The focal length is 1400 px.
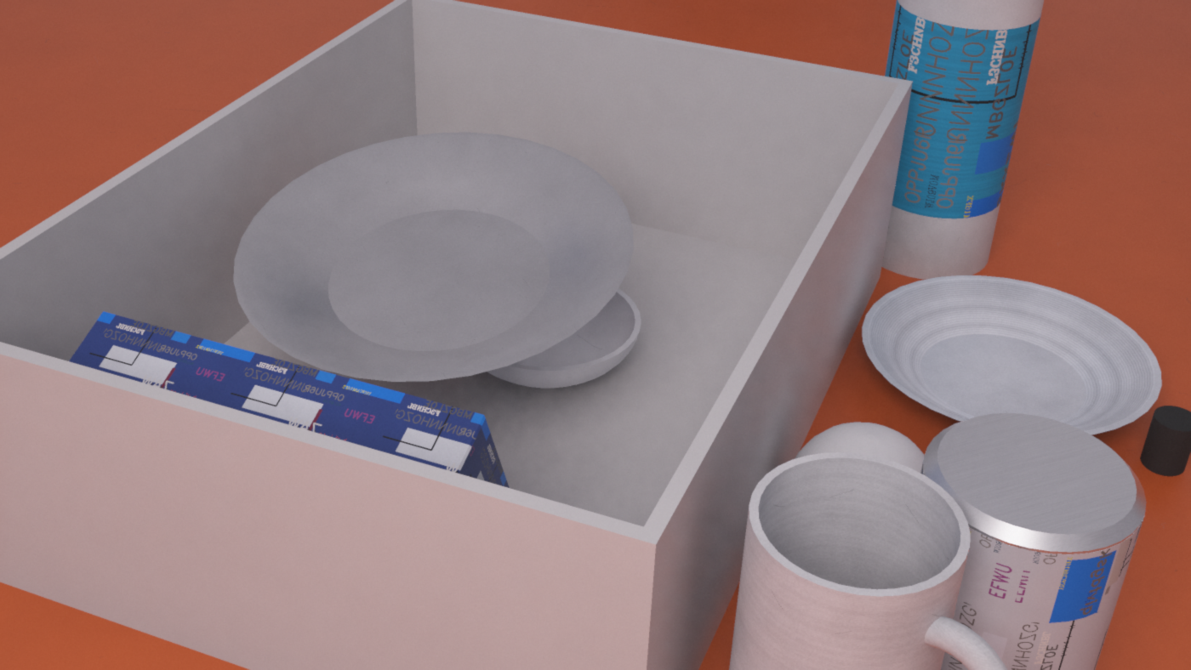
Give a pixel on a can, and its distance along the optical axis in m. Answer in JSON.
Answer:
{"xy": [1038, 536], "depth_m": 0.449}

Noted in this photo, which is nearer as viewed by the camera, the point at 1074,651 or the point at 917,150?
the point at 1074,651

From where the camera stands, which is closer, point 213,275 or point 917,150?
point 213,275

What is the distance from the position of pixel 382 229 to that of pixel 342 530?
0.240 m

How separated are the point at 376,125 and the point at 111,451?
0.358 m

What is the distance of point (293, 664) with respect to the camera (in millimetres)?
522

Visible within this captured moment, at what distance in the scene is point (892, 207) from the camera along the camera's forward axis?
79.1 cm

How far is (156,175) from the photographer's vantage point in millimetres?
632

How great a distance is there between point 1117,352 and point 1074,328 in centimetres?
2.9

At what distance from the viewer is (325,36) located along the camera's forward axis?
108.7cm

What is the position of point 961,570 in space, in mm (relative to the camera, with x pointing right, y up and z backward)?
(114, -73, -434)

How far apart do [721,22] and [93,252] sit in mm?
665

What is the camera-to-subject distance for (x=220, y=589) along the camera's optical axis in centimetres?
51.6

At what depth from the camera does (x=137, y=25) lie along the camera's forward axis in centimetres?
109.2

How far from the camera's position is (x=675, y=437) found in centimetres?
66.3

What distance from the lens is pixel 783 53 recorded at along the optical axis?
1.090m

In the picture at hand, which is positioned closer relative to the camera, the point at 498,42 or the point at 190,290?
the point at 190,290

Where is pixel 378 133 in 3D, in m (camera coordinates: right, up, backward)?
(-0.127, 0.118, -0.820)
